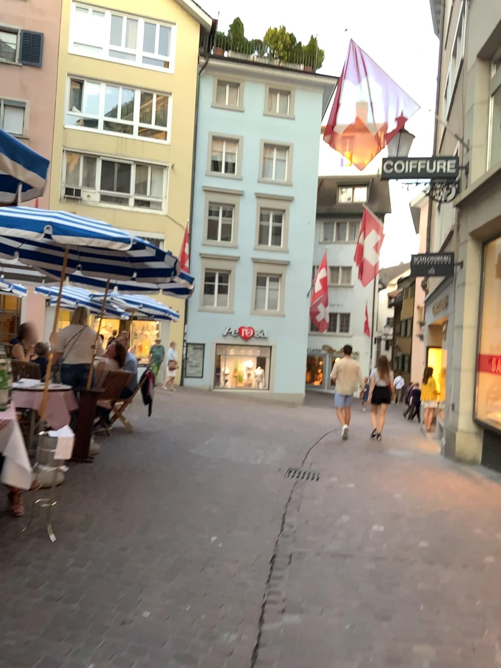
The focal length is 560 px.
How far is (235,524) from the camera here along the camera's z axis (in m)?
4.33

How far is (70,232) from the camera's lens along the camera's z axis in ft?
13.8

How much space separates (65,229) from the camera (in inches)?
164

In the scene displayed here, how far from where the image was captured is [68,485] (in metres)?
4.87

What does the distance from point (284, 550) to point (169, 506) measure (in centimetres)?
115

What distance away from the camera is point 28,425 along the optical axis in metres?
3.50

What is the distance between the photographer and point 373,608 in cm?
306

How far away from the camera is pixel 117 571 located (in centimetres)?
322

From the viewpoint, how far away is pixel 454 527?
4516mm

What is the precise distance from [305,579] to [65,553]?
1.47 metres

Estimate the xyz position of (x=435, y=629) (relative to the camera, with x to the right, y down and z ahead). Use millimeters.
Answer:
(950, 1541, 2846)

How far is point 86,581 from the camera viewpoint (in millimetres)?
3047

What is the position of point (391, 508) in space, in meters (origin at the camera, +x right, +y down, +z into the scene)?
(1.26, 1.62, 4.96)

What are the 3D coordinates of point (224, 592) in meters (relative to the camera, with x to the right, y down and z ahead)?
(-0.14, 1.49, 3.12)
